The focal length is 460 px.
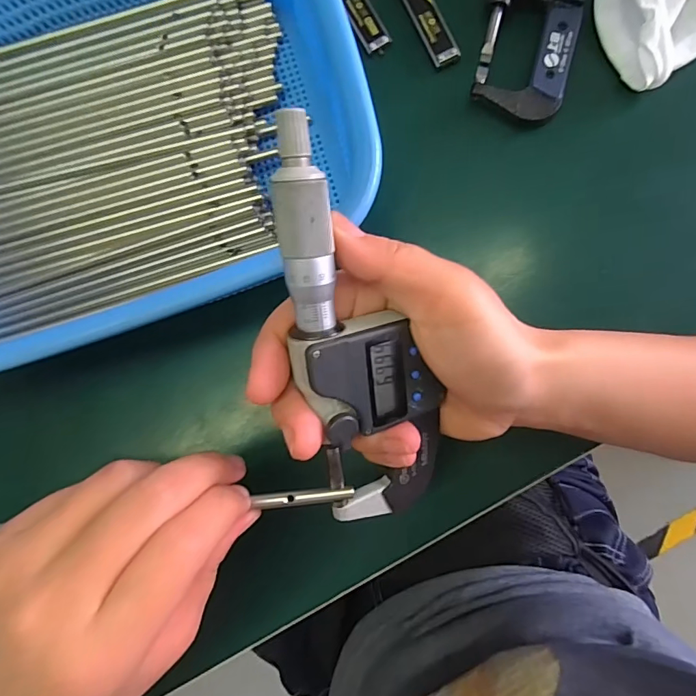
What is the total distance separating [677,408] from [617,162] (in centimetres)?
15.4

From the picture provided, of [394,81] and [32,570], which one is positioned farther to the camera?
[394,81]

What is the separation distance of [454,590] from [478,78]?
0.335 meters

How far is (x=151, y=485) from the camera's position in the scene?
0.162m

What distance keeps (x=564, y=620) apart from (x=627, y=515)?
93.4cm

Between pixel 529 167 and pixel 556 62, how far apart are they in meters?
0.057

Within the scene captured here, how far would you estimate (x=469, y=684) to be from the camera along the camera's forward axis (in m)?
0.225

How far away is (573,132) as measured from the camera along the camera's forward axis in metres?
0.260

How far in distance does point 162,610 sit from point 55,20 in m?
0.322

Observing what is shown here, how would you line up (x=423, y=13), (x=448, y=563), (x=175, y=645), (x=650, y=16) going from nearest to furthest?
(x=175, y=645) → (x=650, y=16) → (x=423, y=13) → (x=448, y=563)

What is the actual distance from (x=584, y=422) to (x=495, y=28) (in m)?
0.228

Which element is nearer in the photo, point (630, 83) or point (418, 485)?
point (418, 485)

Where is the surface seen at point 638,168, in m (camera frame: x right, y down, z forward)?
(0.175, -0.107, 0.255)

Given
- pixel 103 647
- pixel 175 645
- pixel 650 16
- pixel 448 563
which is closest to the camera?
pixel 103 647

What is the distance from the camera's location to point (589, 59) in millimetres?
251

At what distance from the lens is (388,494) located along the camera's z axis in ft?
0.670

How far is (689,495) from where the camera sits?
3.049ft

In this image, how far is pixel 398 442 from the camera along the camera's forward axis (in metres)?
0.177

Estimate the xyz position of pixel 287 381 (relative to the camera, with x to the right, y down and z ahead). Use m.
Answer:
(-0.020, 0.012, 0.171)

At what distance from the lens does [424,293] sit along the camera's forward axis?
6.21 inches

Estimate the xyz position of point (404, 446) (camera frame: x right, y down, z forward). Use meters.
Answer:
(0.023, 0.037, 0.176)

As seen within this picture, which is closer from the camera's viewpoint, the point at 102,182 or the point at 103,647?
the point at 103,647

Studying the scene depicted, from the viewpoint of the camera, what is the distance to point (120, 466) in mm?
176
